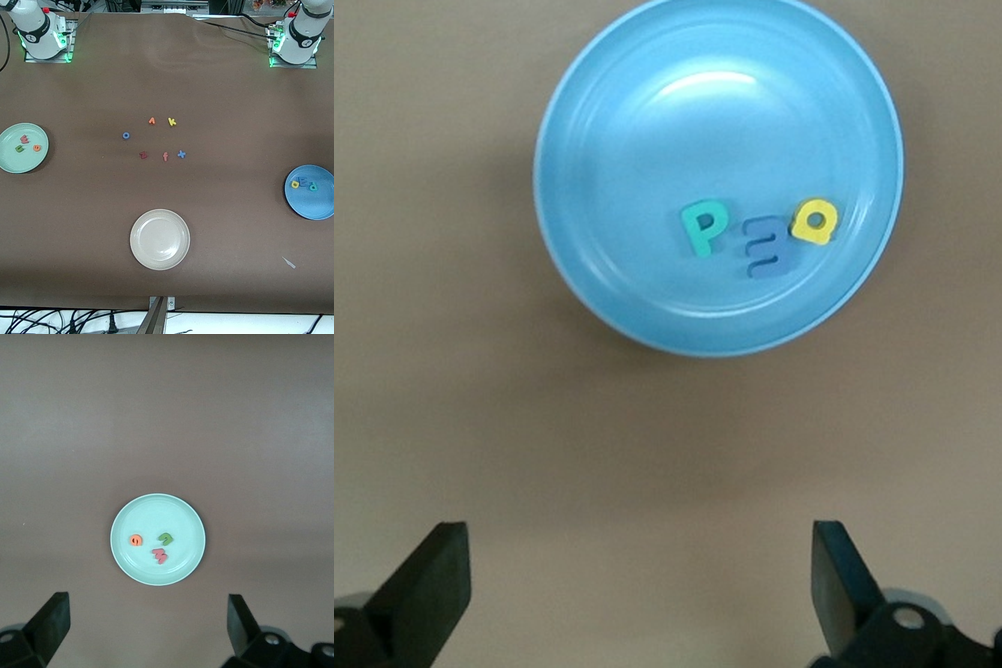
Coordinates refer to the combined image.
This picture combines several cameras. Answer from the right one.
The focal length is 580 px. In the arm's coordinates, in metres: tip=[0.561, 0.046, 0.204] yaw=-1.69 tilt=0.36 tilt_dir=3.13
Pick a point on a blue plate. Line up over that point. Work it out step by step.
Blue plate: at (644, 115)
Where the gripper would land: (646, 275)
Offset right in the picture ≈ 0.003 m
Offset up in the picture ≈ 0.090 m
Picture right, in the arm's axes = (cos(yaw), sin(yaw)) = (cos(-1.69), sin(-1.69)) = (-0.119, -0.993)
Picture up, in the arm's axes = (-sin(yaw), cos(yaw)) = (0.993, -0.119)
Move = offset right × picture right + offset up × picture up = 0.003 × (-0.119, -0.993) + 0.090 × (0.993, -0.119) = (0.089, -0.014) m
Target = tip + move = (0.561, 0.046) + (0.089, -0.014) = (0.650, 0.032) m
Length of the move = √(0.089² + (-0.014)²) = 0.090 m
Lined up before moving (within 0.02 m)? 0.090 ≥ 0.02, so no
